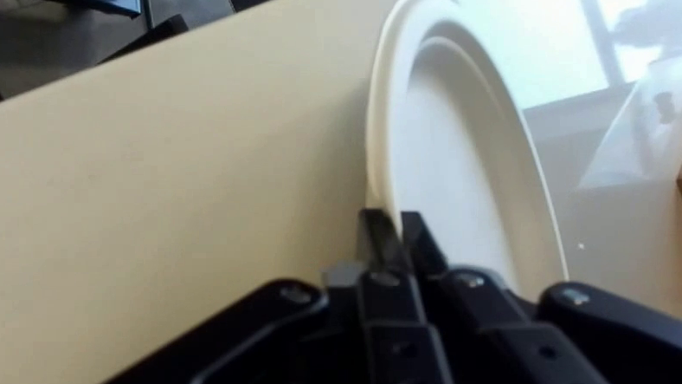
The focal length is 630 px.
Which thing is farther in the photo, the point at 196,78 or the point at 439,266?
the point at 196,78

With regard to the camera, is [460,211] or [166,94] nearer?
[166,94]

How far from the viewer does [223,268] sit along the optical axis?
0.678ft

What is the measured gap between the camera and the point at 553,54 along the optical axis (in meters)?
0.412

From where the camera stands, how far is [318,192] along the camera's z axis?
0.801 feet

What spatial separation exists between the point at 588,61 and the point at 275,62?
0.949 feet

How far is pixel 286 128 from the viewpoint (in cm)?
23.6

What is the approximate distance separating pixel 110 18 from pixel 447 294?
1.178 meters

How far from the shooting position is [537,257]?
32.9cm

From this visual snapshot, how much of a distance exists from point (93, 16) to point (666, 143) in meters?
0.970

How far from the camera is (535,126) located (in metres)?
0.381

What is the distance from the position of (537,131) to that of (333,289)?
27.8cm

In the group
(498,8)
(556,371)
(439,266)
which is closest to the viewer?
(556,371)

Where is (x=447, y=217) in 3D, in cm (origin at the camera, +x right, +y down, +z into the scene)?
(4.5, 1.1, 28.2)

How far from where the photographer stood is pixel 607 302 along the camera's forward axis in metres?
0.124

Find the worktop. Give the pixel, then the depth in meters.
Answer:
[61, 224], 0.169 meters

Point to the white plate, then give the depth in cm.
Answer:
(470, 144), 30.2 cm

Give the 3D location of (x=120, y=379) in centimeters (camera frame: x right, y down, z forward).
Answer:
(-3.4, 2.9, 9.4)

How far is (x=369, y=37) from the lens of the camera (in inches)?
10.92
